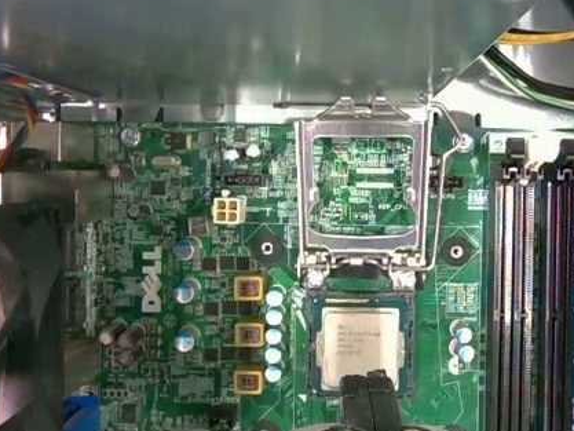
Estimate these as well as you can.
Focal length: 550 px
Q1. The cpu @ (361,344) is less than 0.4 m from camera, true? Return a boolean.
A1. True

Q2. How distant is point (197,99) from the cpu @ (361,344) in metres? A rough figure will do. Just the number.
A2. 0.11

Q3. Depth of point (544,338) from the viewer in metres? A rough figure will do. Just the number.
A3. 0.21

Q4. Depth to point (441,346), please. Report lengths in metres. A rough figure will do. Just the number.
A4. 0.22

